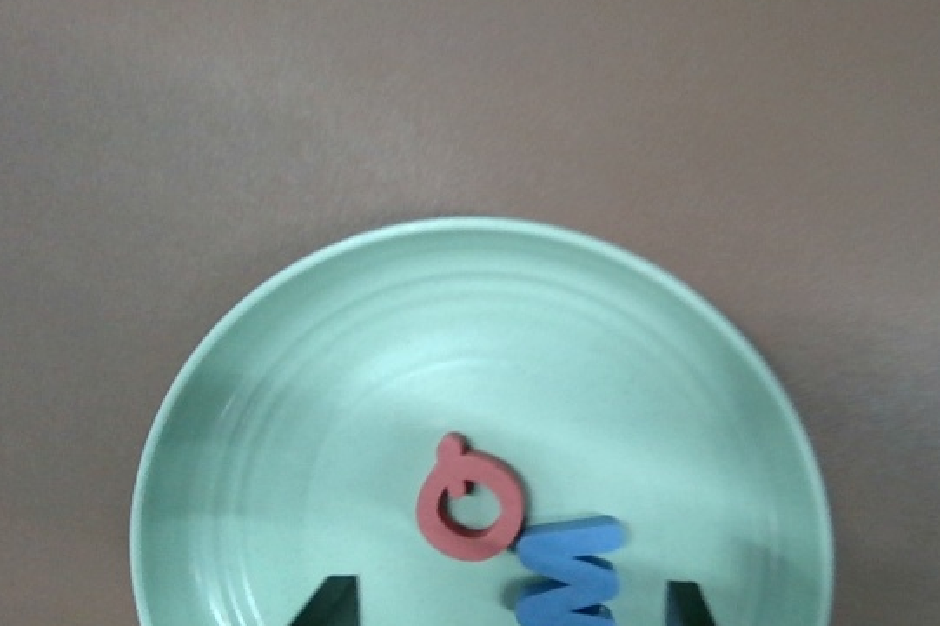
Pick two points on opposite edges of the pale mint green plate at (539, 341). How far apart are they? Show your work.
Actual span ≈ 19.3 cm
Opposite edges: (134, 499), (824, 499)
Apparent span = 824 - 134 = 690 px
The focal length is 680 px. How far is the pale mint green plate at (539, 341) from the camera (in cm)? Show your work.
Distance = focal length * actual span / apparent span = 680 * 19.3 / 690 = 19.0 cm
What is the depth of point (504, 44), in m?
0.197
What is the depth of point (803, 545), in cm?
18.9
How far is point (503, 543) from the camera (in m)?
0.205
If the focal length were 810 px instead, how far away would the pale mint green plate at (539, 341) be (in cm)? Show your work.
Distance = focal length * actual span / apparent span = 810 * 19.3 / 690 = 22.7 cm
